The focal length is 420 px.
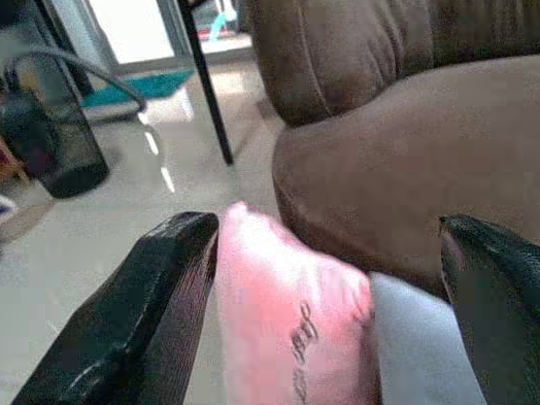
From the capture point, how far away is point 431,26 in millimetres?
659

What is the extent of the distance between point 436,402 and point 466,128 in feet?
0.97

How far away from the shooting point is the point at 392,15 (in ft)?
2.06

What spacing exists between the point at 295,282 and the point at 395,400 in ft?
0.44

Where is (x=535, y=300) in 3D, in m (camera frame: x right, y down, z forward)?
(0.042, 0.016, 0.064)

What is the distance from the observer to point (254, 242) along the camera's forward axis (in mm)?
471

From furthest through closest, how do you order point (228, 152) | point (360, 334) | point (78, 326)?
point (228, 152) > point (360, 334) > point (78, 326)

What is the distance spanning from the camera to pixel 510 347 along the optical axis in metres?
0.07

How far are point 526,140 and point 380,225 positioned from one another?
178mm

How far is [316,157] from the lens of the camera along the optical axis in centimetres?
53.0

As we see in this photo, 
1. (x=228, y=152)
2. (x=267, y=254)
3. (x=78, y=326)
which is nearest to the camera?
(x=78, y=326)

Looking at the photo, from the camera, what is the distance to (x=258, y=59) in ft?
1.91

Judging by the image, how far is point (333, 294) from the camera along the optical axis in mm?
382

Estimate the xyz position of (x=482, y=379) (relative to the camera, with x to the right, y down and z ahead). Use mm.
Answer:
(43, 36, 82)

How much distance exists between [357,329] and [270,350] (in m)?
0.10

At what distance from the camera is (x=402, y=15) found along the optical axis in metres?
0.64

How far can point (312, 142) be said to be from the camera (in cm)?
56.0

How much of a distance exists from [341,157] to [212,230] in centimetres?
41.9

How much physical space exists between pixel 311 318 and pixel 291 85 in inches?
12.97

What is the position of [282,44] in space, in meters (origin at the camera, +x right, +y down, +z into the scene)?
(0.017, -0.211, 0.549)

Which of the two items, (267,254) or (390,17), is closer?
(267,254)

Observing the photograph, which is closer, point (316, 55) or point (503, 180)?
point (503, 180)

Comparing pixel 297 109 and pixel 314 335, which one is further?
pixel 297 109
